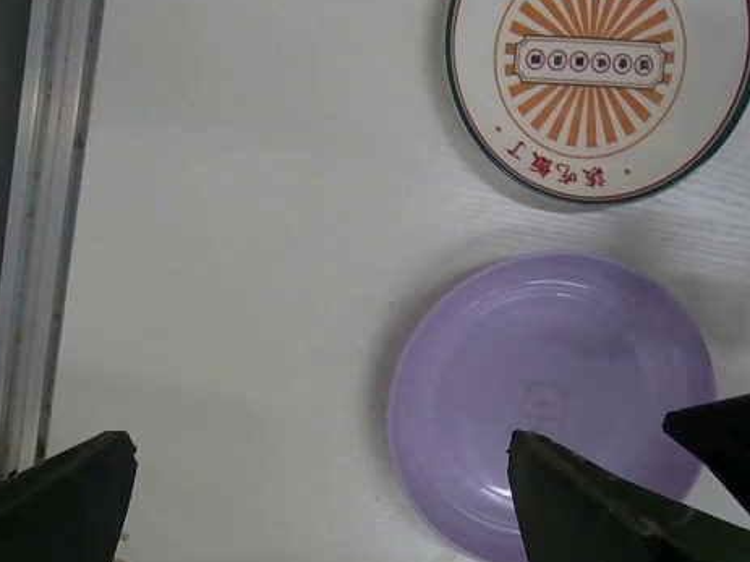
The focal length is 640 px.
<question>The gripper must shift which way to line up with the round lavender plate near (561, 345), left or right?</question>
<answer>right</answer>
<question>Along the gripper's pointing direction, would the white orange-sunburst plate near (601, 86) lie beyond a 52 cm advance?</question>
<answer>no</answer>
<question>How far must I push the gripper forward so the fingertips line up with the round lavender plate near (561, 345)?</question>
<answer>approx. 17.7 cm</answer>
